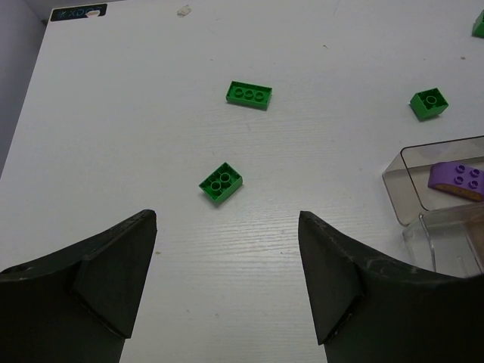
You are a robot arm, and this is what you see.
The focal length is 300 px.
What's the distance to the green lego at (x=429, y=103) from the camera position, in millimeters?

Looks like 397 mm.

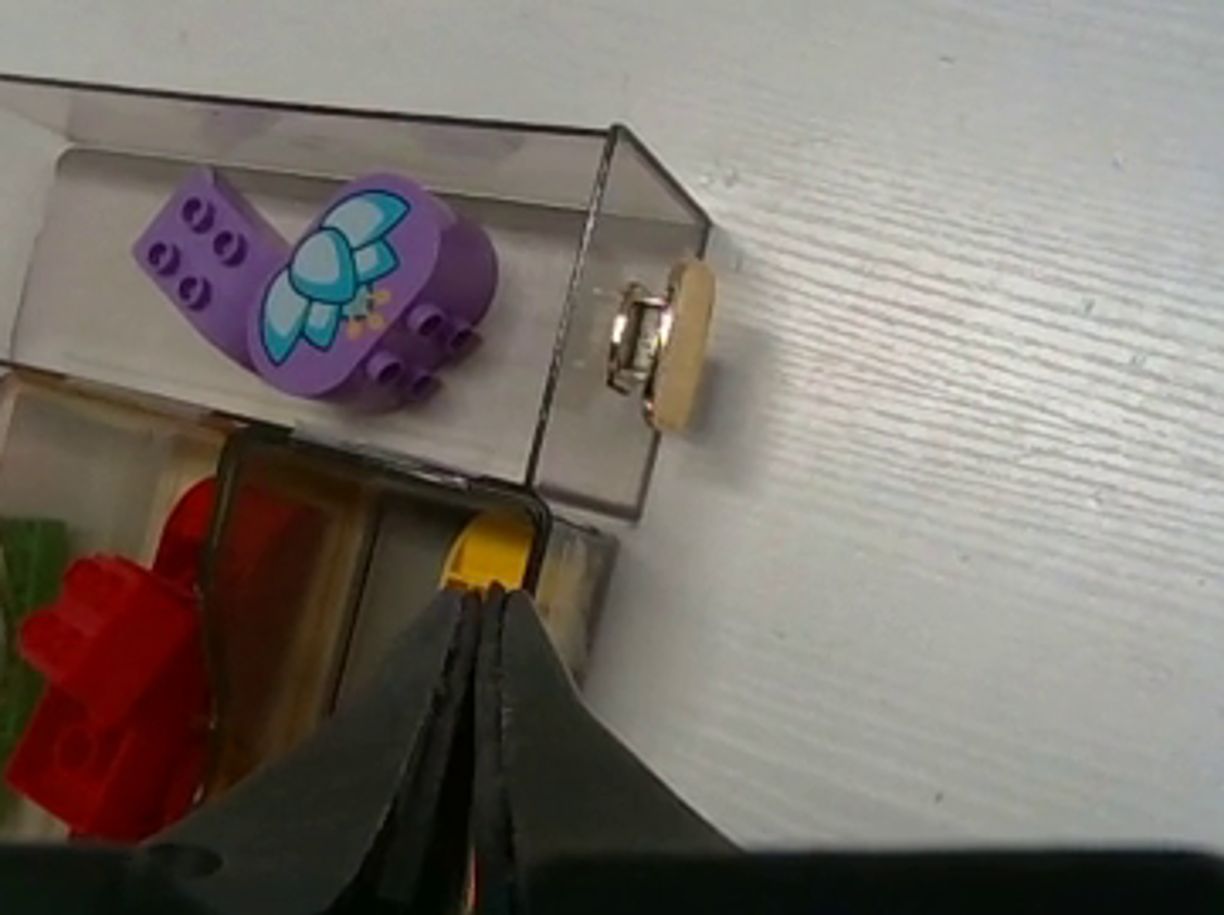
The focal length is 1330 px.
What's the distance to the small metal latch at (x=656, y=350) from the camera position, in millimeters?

Looks like 288 mm.

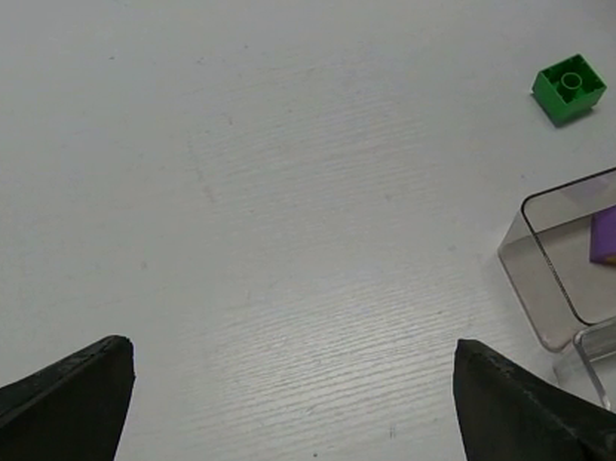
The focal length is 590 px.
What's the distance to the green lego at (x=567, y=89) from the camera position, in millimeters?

Looks like 376 mm.

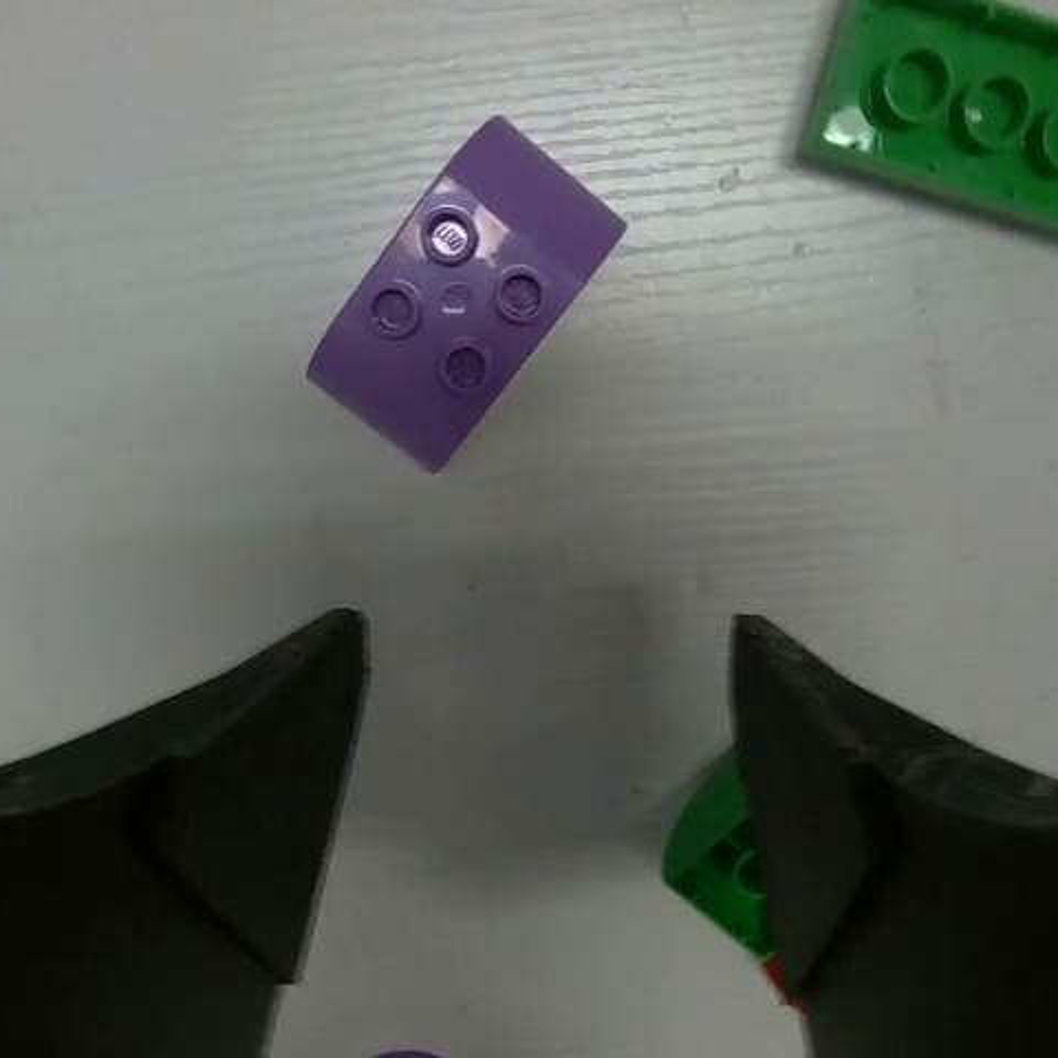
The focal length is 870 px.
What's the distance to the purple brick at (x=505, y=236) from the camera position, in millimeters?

Looks like 154 mm.

